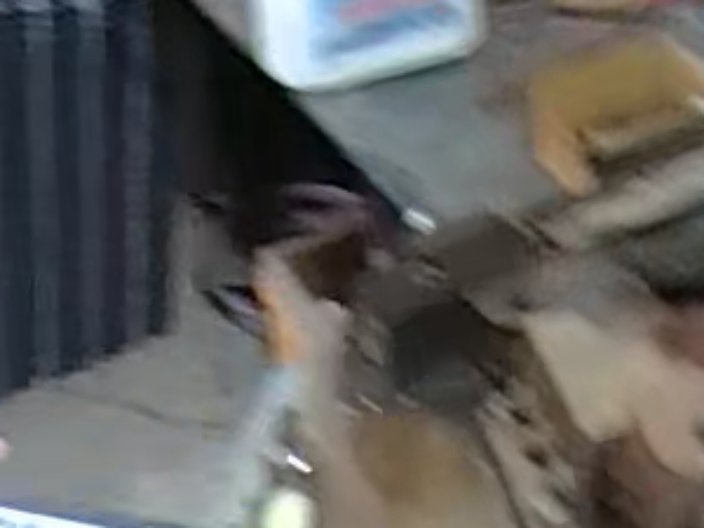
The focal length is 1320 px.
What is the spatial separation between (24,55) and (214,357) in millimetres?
576

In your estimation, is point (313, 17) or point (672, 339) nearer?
point (672, 339)

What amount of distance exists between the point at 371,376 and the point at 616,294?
0.155 meters

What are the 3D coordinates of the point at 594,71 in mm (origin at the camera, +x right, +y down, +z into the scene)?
(208, -164, 1134)

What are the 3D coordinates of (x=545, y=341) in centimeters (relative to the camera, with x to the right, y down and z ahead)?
(9.7, 3.9, 65.6)

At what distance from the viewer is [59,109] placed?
183.8 centimetres

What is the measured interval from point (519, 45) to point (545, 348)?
715 millimetres

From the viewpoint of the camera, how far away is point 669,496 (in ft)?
1.844

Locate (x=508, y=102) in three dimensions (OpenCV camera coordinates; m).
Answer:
(0.141, -0.146, 1.198)

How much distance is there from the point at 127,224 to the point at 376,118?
0.800 metres

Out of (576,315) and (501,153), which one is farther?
(501,153)

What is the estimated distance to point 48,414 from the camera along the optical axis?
1.981 metres

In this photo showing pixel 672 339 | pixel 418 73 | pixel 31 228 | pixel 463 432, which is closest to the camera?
pixel 672 339

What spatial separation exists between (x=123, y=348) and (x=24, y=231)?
0.275m

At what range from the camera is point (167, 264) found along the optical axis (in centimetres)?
203.2

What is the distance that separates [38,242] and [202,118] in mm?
346

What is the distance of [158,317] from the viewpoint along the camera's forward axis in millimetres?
2070

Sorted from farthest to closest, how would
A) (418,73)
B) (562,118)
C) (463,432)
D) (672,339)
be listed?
(418,73) → (562,118) → (463,432) → (672,339)

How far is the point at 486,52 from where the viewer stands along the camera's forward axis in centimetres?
132.9

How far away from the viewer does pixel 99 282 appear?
2036mm

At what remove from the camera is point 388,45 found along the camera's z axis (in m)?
1.232

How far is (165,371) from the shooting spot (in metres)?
2.063

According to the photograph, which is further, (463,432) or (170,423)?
(170,423)
